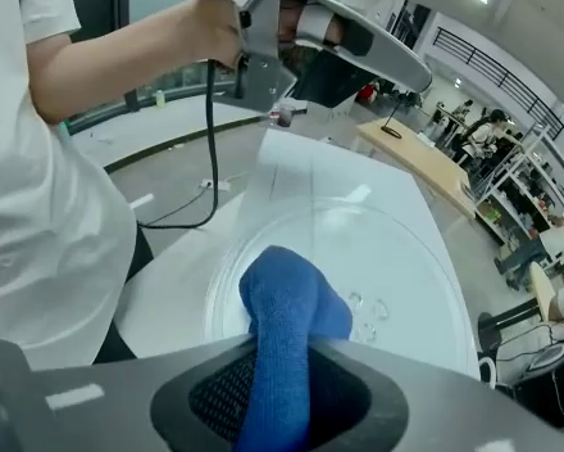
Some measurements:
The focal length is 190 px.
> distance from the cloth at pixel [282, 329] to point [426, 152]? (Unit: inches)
70.6 inches.
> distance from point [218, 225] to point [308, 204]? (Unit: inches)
12.2 inches.
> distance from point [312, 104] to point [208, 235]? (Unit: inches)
122.7 inches.
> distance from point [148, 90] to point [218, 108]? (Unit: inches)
30.6 inches.
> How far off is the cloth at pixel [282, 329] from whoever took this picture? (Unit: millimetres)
69 millimetres.
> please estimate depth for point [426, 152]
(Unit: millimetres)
1284 millimetres.
